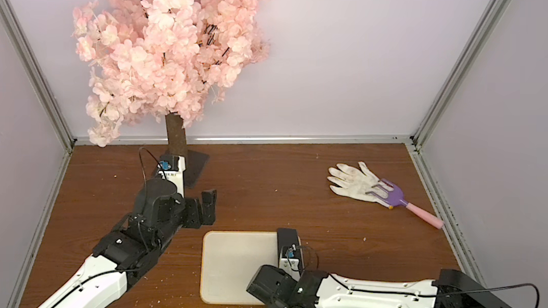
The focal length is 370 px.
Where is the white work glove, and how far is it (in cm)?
(346, 180), 112.3 cm
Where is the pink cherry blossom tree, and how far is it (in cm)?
(146, 60), 63.3 cm
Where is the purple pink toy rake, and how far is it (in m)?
(395, 199), 1.065 m
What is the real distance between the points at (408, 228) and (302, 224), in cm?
29.4
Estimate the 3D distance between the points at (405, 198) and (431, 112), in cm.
30.8
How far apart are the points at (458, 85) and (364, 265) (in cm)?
58.7
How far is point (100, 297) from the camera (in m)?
0.509
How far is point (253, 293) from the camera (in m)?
0.695
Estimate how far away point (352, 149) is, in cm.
122.3
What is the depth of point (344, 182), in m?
1.120
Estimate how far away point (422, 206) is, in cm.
105.7
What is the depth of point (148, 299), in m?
0.898
